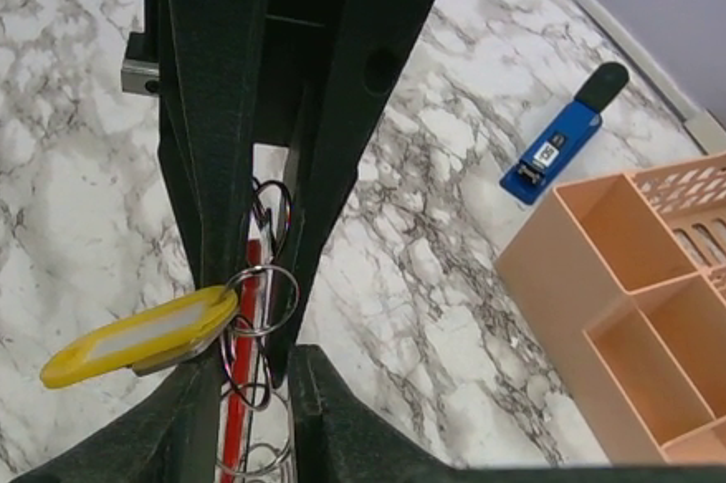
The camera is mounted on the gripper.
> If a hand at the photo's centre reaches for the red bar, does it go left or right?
Left.
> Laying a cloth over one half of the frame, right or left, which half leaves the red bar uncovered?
Right.
